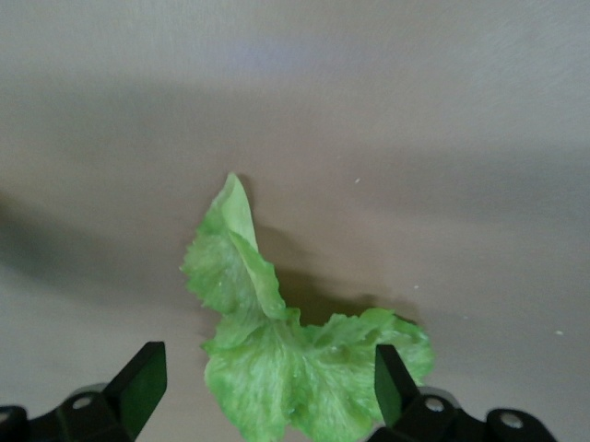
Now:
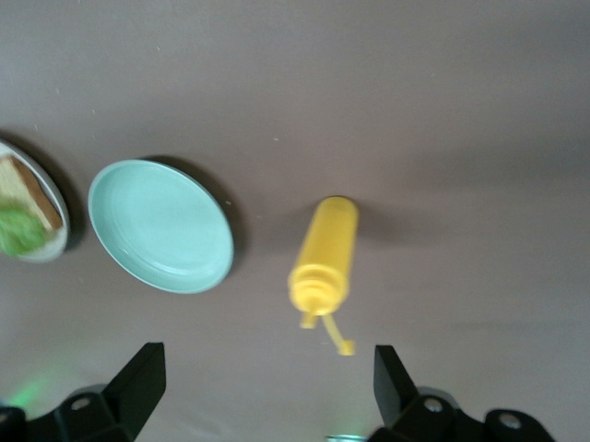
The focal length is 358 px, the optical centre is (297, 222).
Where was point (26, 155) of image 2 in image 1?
out of view
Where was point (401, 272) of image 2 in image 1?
[61, 339]
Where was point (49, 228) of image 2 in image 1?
out of view
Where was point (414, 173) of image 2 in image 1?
[69, 148]
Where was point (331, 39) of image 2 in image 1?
out of view
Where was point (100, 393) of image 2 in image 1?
on the gripper
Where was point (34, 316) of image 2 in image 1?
out of view
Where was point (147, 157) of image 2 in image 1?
out of view
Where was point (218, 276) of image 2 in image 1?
out of view
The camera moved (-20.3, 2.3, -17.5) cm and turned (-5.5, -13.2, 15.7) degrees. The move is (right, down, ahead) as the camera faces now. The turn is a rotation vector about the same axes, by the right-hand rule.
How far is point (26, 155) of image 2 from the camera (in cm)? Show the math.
Same point in image 1: out of view, so can't triangulate
Depth by eye ≈ 47.5 cm
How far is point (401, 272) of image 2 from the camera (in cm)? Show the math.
Same point in image 1: (61, 339)
Lens distortion: small
Without the rotation = (61, 339) rotated by (5.5, 13.2, -15.7) degrees = (199, 334)
Disparity in x = 199 − 401 = -202 px
Pixels from centre = 199 − 297 = -98 px
Depth = (focal length × move right − pixels from centre × move ahead) / disparity = (358 × (-20.3) − (-98) × (-17.5)) / (-202) = (-7267.4 − 1715) / (-202) = -8982.4 / (-202) = 44.5 cm
